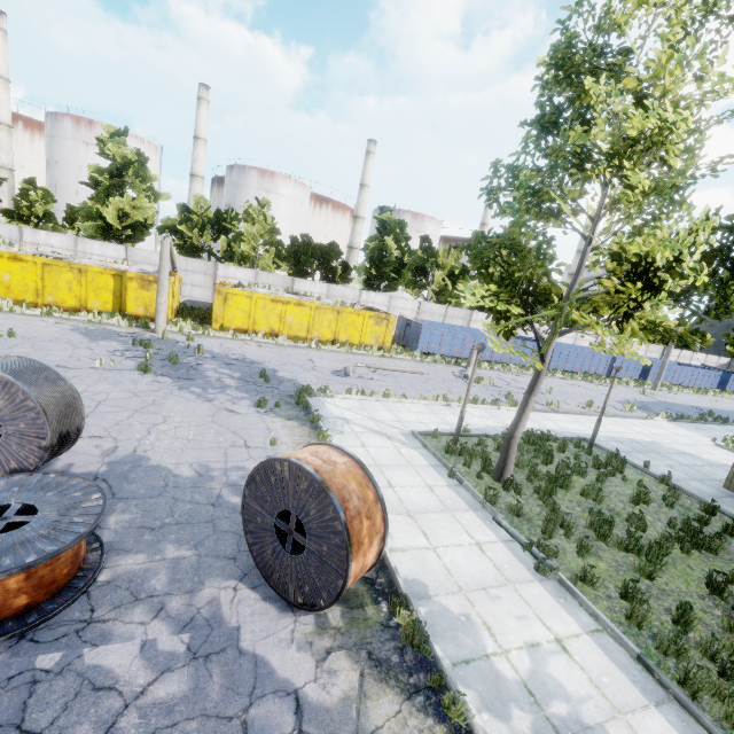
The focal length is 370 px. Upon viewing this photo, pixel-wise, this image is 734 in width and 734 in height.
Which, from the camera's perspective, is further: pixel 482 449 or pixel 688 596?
pixel 482 449

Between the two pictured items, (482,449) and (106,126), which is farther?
(106,126)

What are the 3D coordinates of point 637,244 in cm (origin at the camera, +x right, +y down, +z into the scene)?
(630, -285, 855)

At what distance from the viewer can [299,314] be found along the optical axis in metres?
23.3

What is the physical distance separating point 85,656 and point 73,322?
18167 millimetres

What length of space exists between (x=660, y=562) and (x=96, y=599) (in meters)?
9.94

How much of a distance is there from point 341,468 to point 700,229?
8.24 meters

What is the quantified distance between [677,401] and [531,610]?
3209 centimetres

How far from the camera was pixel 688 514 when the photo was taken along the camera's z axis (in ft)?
31.2

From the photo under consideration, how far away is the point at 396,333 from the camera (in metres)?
30.7

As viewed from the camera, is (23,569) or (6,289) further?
(6,289)

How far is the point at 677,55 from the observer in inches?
272

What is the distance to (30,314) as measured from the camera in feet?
57.3

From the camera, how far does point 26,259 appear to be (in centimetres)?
1819

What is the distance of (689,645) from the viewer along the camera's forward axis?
5.78m

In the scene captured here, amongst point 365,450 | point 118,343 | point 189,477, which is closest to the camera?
point 189,477

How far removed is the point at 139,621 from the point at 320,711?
8.04ft

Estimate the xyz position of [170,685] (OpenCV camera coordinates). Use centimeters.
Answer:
(-211, 341, 394)

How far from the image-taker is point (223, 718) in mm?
3744

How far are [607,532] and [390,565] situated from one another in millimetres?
5251

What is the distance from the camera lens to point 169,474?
296 inches

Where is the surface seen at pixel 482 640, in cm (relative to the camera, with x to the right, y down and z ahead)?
(163, 386, 518)

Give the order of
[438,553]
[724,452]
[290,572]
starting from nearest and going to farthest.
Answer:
[290,572] < [438,553] < [724,452]
